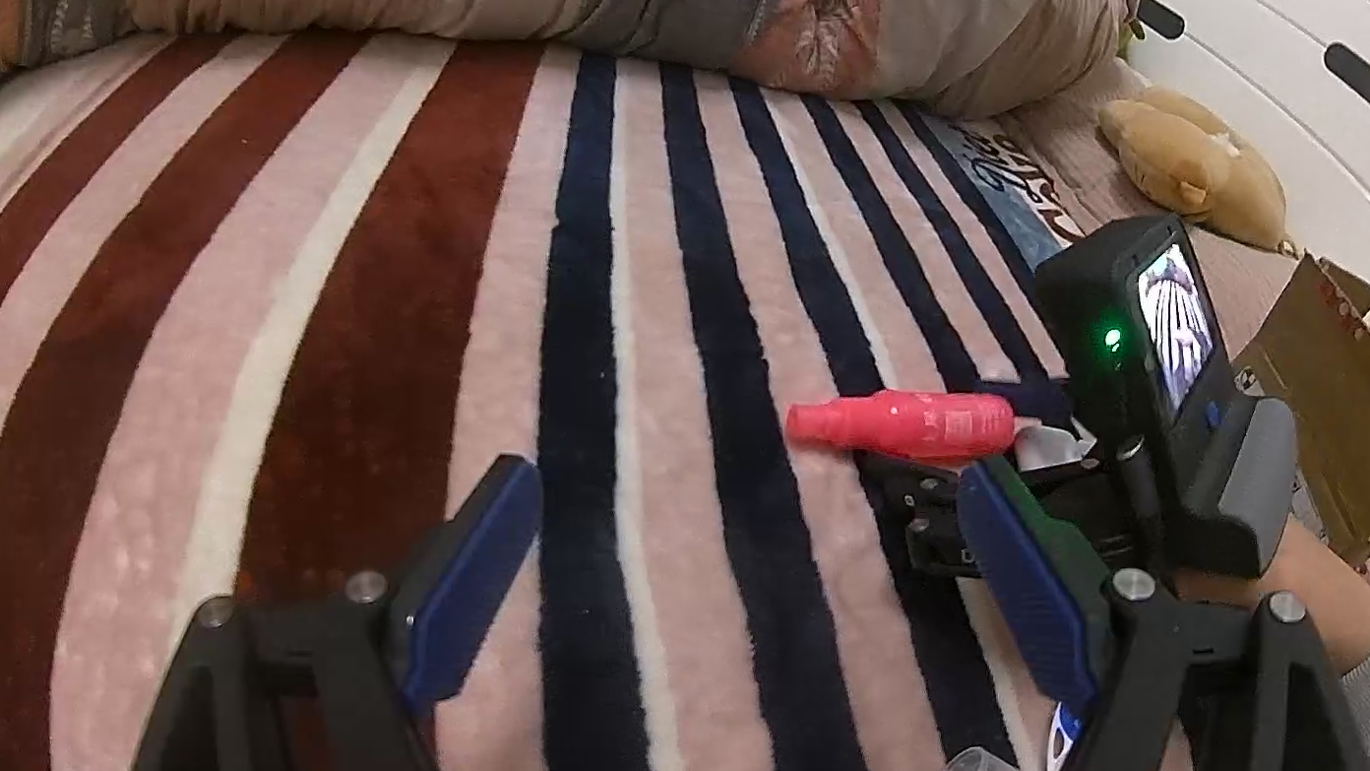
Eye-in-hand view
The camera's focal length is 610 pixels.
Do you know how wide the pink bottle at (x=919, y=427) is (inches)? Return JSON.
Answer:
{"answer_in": 1.2}
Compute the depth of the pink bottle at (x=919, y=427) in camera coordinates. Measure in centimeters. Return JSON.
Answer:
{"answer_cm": 25.7}
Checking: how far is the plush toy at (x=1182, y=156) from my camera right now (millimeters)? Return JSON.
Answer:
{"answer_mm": 474}
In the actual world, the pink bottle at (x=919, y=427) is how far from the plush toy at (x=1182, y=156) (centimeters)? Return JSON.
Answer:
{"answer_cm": 45.7}
